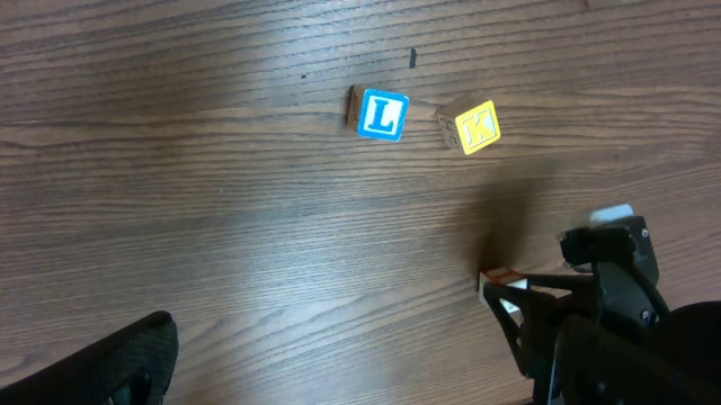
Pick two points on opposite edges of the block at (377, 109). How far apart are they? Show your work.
Real span ~ 2.9 cm
Endpoints: (372, 137), (381, 91)
Span in the image = sqrt((381 - 372)**2 + (137 - 91)**2) = 47 px
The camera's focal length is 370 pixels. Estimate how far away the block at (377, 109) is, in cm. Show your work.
Depth = focal length * real span / span in the image = 370 * 2.9 / 47 = 22.8 cm
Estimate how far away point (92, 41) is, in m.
0.21
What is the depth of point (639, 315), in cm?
22.7
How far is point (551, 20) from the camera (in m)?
0.27
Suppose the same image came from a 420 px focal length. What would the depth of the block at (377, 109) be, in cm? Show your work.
Depth = focal length * real span / span in the image = 420 * 2.9 / 47 = 25.9 cm
